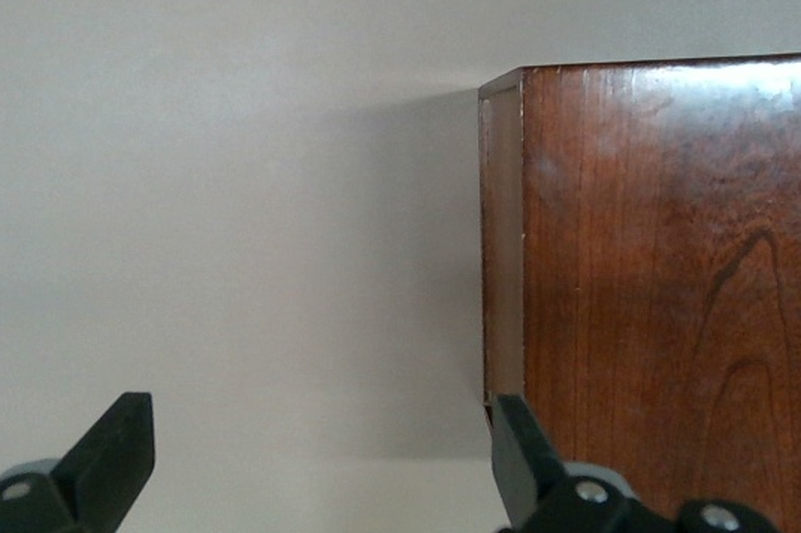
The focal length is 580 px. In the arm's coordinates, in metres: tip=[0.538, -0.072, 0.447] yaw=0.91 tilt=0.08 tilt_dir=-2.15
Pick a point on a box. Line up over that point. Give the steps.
Box: pixel (668, 291)
Spot straight below the gripper: (382, 224)
Gap right in the image ~ 0.203 m
Gap up in the image ~ -0.021 m
Image right, in the arm's axes = (cos(yaw), sin(yaw)) = (cos(0.91), sin(0.91)) = (0.614, 0.790)
Image up, in the arm's axes = (-sin(yaw), cos(yaw)) = (-0.790, 0.614)
Move = gap right * image right + gap up * image up = 0.203 * (0.614, 0.790) + (-0.021) * (-0.790, 0.614) = (0.141, 0.147) m
New position = tip + move = (0.538, -0.072) + (0.141, 0.147) = (0.679, 0.075) m
Length of the move = sqrt(0.141**2 + 0.147**2) = 0.204 m
Lined up before the move (within 0.02 m)? 0.204 >= 0.02, so no
